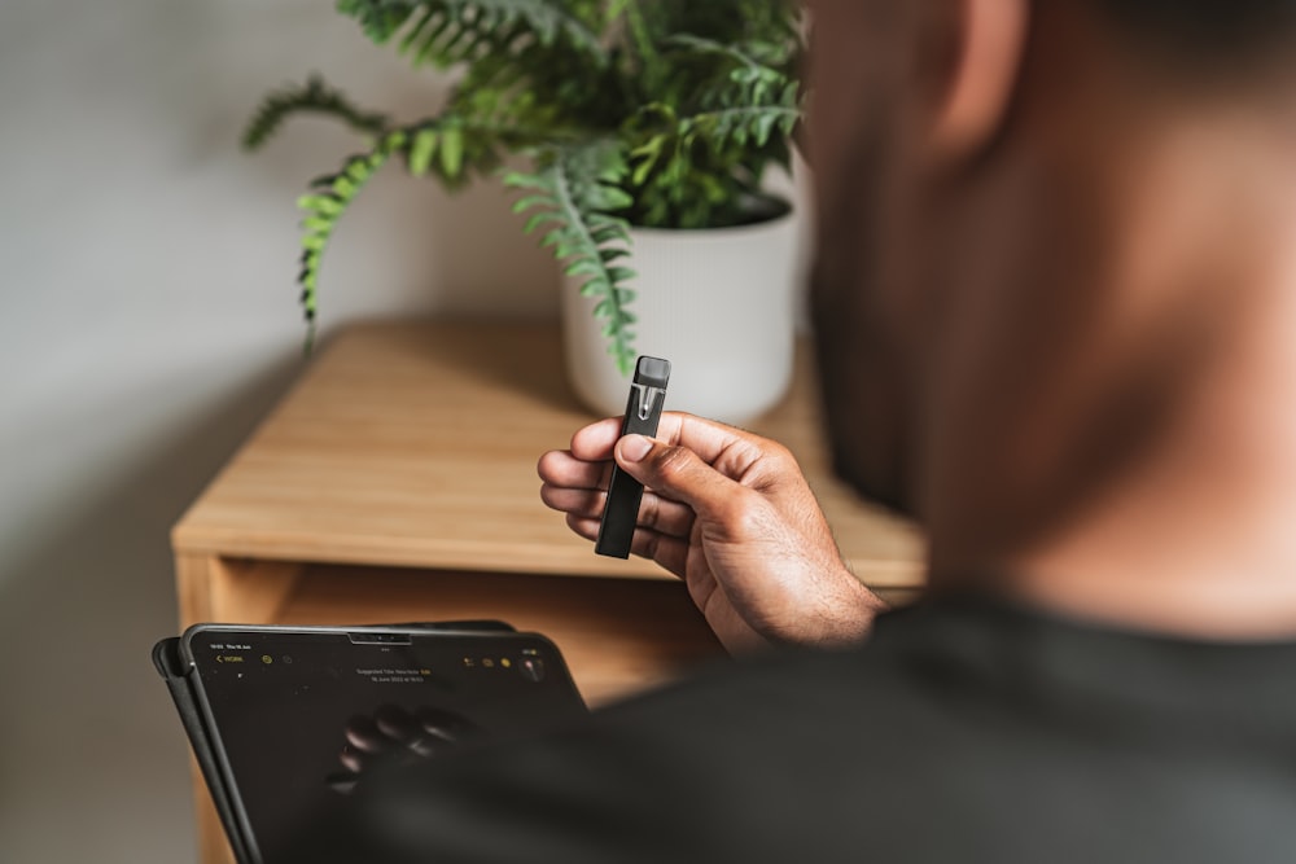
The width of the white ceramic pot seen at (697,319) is 17cm.
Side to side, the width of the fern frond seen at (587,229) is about 6cm.
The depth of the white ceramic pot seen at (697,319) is 135cm.
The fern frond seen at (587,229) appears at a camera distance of 126cm.
